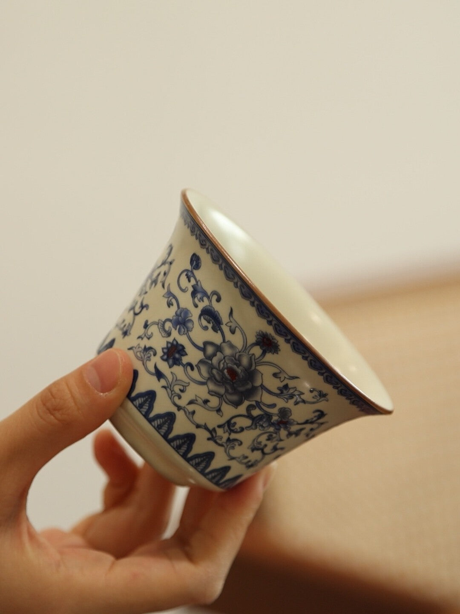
<question>Tell me the distance from the camera to the cup rim. (Unit: centimetres) Roughly is fine. Say it as you would aloud.</question>
<answer>twenty-one centimetres</answer>
<question>What's the camera's distance to the blue and white porcelain cup seen at column 231, row 359, in centimetres? Roughly is fine. Say it as you would aloud.</question>
<answer>twenty-two centimetres</answer>
<question>What's the camera depth reading for point column 309, row 391, in centimetres? Roughly is fine. Say it as you would aloud.</question>
<answer>twenty-two centimetres</answer>
<question>For this image, determine the depth of point column 176, row 281. (Unit: centimetres) Roughly is fine. Say it as you would aloud.</question>
<answer>twenty-three centimetres</answer>
<question>So how far away from us is point column 160, row 296 in this picture, in centimetres? Roughly is fine. Say it as you would aloud.</question>
<answer>twenty-three centimetres</answer>
<question>If I'm looking through this camera, how far away is point column 222, row 409, in centimetres? Roughly is fine. Say it as you would aloud.</question>
<answer>twenty-three centimetres</answer>
<question>Let me check the distance from the blue and white porcelain cup seen at column 231, row 359 to the cup rim seen at column 274, row 309. (Unit: centimetres) Roughly is fine. Say it as you would aloud.</question>
<answer>two centimetres</answer>
